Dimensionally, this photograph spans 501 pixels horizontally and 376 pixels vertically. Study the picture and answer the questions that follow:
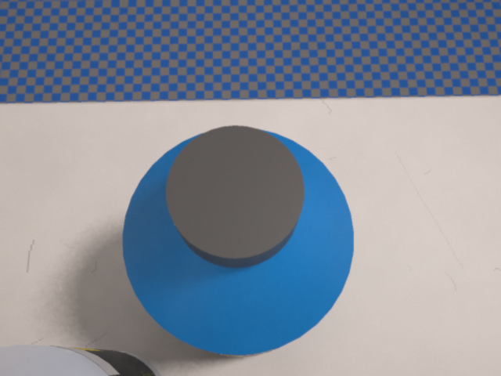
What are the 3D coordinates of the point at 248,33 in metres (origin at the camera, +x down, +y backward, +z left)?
(-0.341, -1.248, 0.004)

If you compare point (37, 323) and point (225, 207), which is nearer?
point (225, 207)

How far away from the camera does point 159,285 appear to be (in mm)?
151

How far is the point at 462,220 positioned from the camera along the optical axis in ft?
0.900

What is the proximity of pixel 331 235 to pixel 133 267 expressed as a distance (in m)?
0.056

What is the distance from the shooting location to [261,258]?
125 mm

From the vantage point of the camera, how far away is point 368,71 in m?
1.222

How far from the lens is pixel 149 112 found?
0.951 ft

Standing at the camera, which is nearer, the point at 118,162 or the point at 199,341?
the point at 199,341

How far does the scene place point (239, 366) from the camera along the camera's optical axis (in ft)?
0.833

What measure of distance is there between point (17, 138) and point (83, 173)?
3.9cm

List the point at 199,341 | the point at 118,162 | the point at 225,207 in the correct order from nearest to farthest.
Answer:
the point at 225,207, the point at 199,341, the point at 118,162

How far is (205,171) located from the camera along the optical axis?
0.405ft

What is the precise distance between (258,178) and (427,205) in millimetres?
175

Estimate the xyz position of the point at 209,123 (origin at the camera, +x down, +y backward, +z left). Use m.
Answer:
(-0.033, -0.288, 0.021)

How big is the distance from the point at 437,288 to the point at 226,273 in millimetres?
161

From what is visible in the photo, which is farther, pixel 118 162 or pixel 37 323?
pixel 118 162

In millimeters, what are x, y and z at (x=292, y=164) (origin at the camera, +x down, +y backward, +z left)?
(-5, -124, -9)

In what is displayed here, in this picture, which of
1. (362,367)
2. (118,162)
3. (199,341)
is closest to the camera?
(199,341)

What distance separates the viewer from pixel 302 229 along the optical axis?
14.2 centimetres

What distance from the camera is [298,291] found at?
14.7 centimetres

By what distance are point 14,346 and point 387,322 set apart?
168 millimetres
